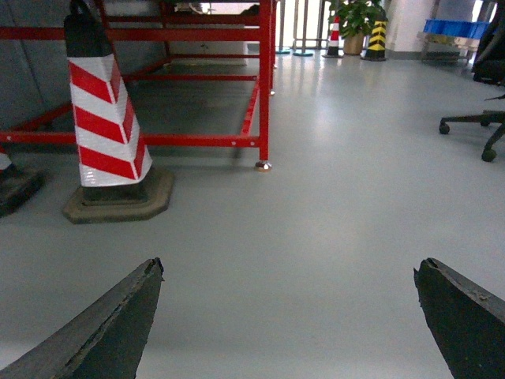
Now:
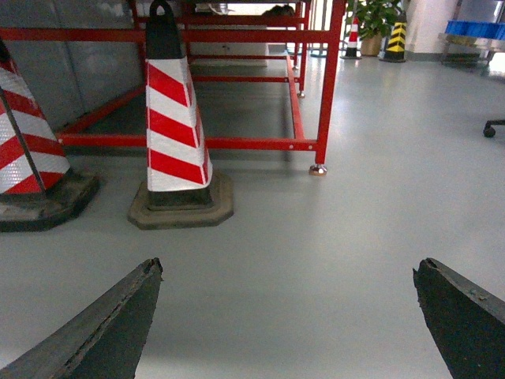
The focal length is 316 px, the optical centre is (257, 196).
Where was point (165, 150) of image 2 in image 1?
[94, 146]
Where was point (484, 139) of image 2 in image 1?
[437, 135]
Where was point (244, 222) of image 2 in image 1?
[175, 216]
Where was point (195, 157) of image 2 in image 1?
[125, 153]
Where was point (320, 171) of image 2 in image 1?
[265, 167]
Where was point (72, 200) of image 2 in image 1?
[9, 195]
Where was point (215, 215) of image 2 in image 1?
[146, 210]
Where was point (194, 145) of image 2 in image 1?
[123, 141]
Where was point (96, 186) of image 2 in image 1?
[38, 183]
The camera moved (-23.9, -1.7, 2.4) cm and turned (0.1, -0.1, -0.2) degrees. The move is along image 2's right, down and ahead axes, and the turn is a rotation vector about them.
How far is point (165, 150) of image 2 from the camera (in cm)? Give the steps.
Match in image 1: (94, 146)
Lens distortion: small
With the camera's turn undone = (94, 146) rotated by (-0.1, 0.1, 0.2) degrees = (95, 146)
Parallax in x = 95 - 165 = -70 px
Pixels from centre = 95 - 257 = -162 px
Depth = (focal length * move right - pixels from centre * move ahead) / parallax = (316 * (-23.9) - (-162) * 2.4) / (-70) = (-7552.4 - (-388.8)) / (-70) = -7163.6 / (-70) = 102.3 cm
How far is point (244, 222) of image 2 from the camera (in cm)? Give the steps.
Match in image 1: (175, 216)
Lens distortion: small
With the camera's turn undone = (175, 216) rotated by (-0.1, 0.1, 0.2) degrees = (176, 216)
Parallax in x = 176 - 244 = -68 px
Pixels from centre = 176 - 257 = -81 px
Depth = (focal length * move right - pixels from centre * move ahead) / parallax = (316 * (-23.9) - (-81) * 2.4) / (-68) = (-7552.4 - (-194.4)) / (-68) = -7358 / (-68) = 108.2 cm
